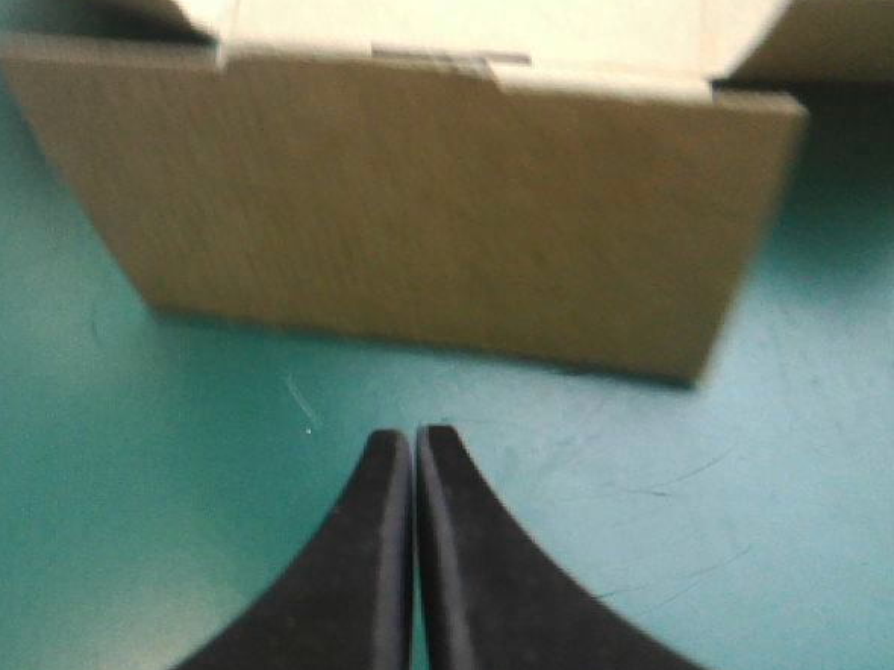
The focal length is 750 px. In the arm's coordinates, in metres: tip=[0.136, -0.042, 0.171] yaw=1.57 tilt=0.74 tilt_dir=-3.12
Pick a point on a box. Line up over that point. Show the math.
Box: pixel (494, 156)
Where the gripper would land: (420, 529)
Gap right in the image: about 0.021 m
Gap up in the image: about 0.074 m
Image right, in the arm's axes = (cos(yaw), sin(yaw)) = (cos(1.57), sin(1.57)) = (0.001, 1.000)
Image up, in the arm's axes = (-sin(yaw), cos(yaw)) = (-1.000, 0.001)
Move = gap right * image right + gap up * image up = 0.021 * (0.001, 1.000) + 0.074 * (-1.000, 0.001) = (-0.074, 0.021) m
New position = tip + move = (0.136, -0.042) + (-0.074, 0.021) = (0.062, -0.021) m
Length of the move = sqrt((-0.074)^2 + 0.021^2) = 0.077 m
Lined up already (within 0.02 m)? 0.077 >= 0.02, so no
